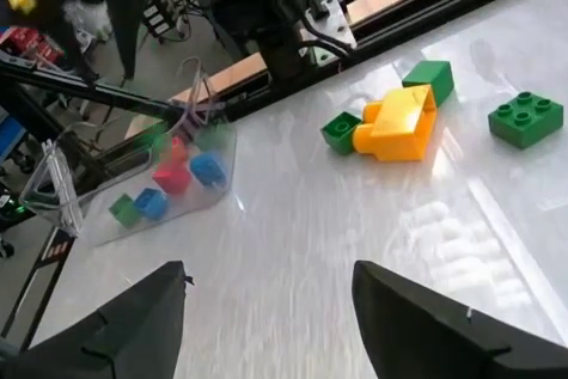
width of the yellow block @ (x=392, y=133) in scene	2.3 in
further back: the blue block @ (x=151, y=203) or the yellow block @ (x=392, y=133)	the blue block
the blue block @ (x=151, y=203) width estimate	1.5 in
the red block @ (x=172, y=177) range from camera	17.1 in
